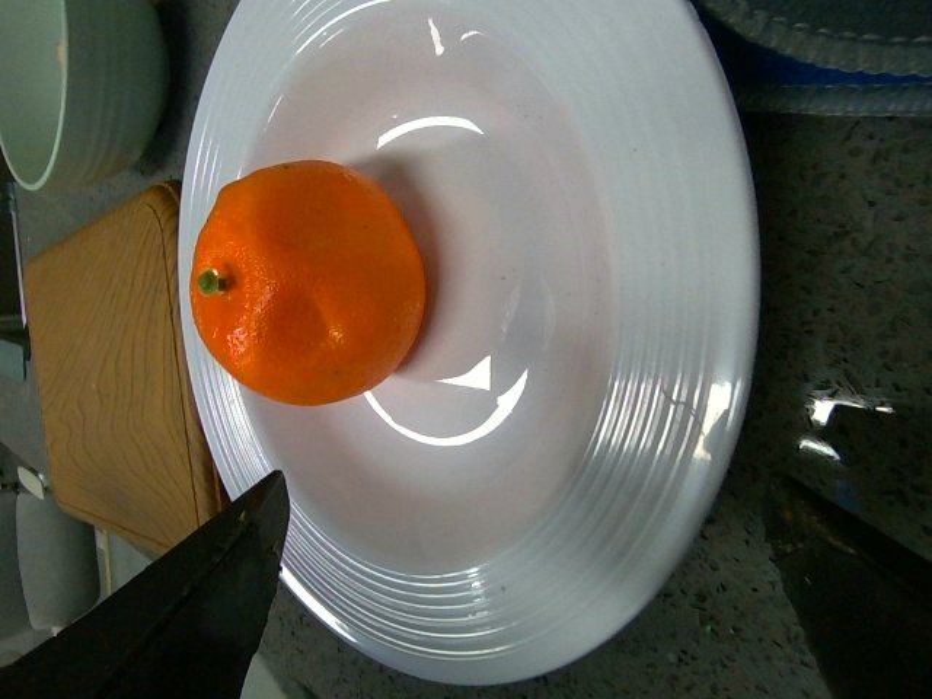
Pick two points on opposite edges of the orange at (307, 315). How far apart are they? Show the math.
Actual size ≈ 7.1 cm
Edges: (307, 160), (307, 404)
Size in the image = 404 − 160 = 244 px
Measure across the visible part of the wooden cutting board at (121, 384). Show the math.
Actual size ≈ 20.9 cm
Edges: (97, 221), (146, 548)
Size in the image = √((146 − 97)² + (548 − 221)²) = 331 px
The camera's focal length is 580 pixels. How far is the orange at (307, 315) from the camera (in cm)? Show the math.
Distance from the camera = focal length × actual size ÷ size in the image = 580 × 7.1 ÷ 244 = 16.9 cm
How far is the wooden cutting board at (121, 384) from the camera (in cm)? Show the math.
Distance from the camera = focal length × actual size ÷ size in the image = 580 × 20.9 ÷ 331 = 36.6 cm
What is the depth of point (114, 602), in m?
0.069
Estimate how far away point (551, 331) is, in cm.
15.9
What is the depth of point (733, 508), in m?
0.140
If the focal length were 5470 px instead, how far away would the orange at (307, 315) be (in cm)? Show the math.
Distance from the camera = focal length × actual size ÷ size in the image = 5470 × 7.1 ÷ 244 = 159.2 cm
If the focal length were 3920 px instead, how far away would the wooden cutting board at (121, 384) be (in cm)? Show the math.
Distance from the camera = focal length × actual size ÷ size in the image = 3920 × 20.9 ÷ 331 = 247.5 cm
